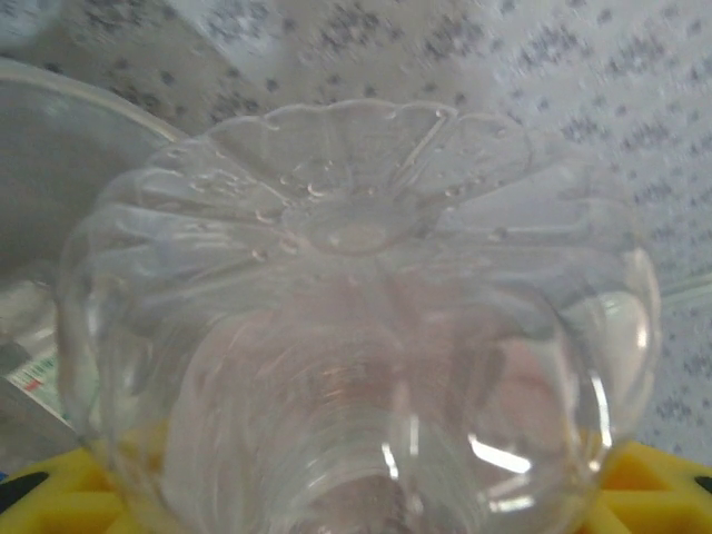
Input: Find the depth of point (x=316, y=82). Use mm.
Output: I'd estimate 385 millimeters.
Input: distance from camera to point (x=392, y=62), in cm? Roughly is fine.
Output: The depth is 38 centimeters.
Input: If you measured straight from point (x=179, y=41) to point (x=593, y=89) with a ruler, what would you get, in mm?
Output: Roughly 376 millimeters.
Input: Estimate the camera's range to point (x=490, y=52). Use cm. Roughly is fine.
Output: Somewhere near 38 centimeters.
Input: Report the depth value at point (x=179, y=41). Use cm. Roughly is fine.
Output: 34 centimeters, roughly.
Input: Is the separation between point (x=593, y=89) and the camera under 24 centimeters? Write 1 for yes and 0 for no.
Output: 0
